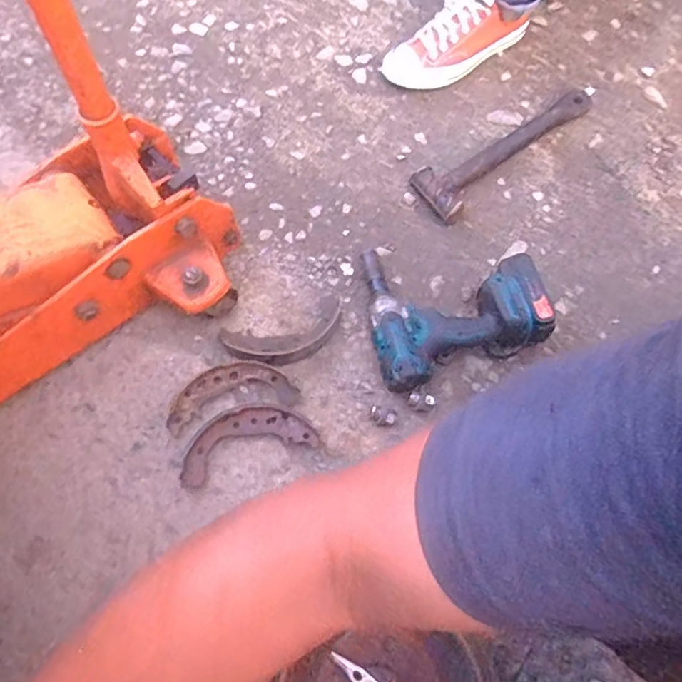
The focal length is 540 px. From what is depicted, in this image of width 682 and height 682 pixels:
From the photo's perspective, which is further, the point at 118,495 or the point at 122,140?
the point at 118,495

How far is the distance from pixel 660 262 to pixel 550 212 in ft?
0.575

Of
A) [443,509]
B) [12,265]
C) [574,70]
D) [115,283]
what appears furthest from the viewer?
[574,70]

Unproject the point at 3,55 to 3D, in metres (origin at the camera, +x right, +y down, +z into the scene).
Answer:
(-0.583, -0.493, 0.925)

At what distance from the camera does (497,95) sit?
2.966 feet

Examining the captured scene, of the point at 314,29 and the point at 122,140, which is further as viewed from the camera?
the point at 314,29

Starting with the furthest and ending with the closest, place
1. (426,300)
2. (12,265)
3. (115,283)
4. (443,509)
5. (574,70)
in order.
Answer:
(574,70) > (426,300) > (115,283) > (12,265) > (443,509)

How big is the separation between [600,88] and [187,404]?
33.16 inches

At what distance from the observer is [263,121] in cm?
89.5

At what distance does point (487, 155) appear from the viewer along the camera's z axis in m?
0.844

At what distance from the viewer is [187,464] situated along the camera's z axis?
2.174ft

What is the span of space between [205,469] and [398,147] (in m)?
0.587

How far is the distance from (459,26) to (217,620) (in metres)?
0.926

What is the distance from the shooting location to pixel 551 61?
929mm

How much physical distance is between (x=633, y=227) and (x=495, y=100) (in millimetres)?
307

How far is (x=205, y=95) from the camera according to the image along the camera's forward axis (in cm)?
91.0

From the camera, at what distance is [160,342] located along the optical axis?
0.739 m

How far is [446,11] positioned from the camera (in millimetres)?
879

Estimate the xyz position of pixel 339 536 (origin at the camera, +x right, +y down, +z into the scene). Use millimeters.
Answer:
(0, 88, 241)

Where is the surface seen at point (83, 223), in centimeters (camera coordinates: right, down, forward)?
(-30.5, -13.9, 63.5)

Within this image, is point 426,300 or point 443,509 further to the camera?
point 426,300

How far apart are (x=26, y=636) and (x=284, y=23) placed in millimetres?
1010

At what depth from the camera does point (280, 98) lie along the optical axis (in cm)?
91.2
